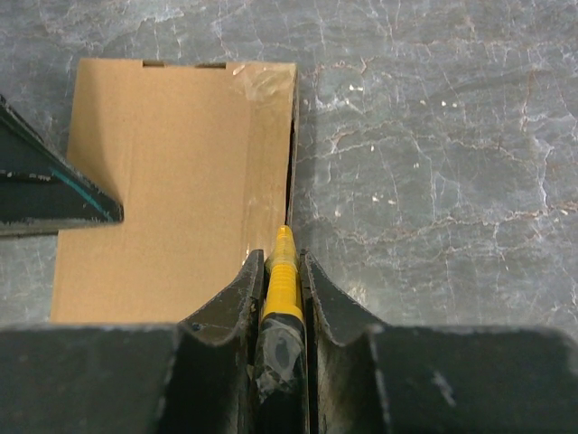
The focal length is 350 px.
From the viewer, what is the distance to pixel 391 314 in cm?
22.1

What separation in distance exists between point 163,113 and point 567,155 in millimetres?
252

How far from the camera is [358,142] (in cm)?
22.9

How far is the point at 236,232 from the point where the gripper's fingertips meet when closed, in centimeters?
5.3

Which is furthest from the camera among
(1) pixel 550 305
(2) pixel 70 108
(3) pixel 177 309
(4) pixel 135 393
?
(2) pixel 70 108

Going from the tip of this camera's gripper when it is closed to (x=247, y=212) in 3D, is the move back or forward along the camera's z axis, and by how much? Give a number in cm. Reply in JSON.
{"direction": "forward", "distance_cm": 4.6}

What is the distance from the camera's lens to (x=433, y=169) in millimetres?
226

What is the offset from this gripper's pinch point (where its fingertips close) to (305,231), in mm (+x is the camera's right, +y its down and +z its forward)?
(14, -10, 77)

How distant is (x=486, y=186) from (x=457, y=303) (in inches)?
3.00

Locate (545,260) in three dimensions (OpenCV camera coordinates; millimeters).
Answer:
(162, 27, 219)

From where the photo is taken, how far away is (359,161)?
22.8cm

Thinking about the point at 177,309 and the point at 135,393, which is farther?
the point at 177,309

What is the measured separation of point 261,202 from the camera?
196mm

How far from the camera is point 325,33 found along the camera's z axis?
0.235 metres

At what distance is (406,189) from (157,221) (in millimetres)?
153

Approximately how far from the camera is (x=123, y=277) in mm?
196

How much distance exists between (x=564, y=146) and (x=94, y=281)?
0.981 ft

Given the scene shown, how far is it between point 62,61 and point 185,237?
0.527ft

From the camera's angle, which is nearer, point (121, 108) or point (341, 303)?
point (341, 303)

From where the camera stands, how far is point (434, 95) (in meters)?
0.229

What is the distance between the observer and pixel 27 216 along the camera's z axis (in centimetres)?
16.5

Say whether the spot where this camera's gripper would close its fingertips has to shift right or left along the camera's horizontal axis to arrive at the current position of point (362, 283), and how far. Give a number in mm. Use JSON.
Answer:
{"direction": "right", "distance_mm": 50}

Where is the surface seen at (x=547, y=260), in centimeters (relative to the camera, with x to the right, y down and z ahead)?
(16.4, 2.7, 21.9)

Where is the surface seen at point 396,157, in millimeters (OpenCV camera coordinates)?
(70, -38, 227)

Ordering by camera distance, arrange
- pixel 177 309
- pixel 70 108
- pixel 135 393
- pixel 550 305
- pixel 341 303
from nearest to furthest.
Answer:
1. pixel 135 393
2. pixel 341 303
3. pixel 177 309
4. pixel 550 305
5. pixel 70 108

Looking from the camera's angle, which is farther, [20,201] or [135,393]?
[20,201]

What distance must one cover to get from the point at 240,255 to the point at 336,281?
6.7 centimetres
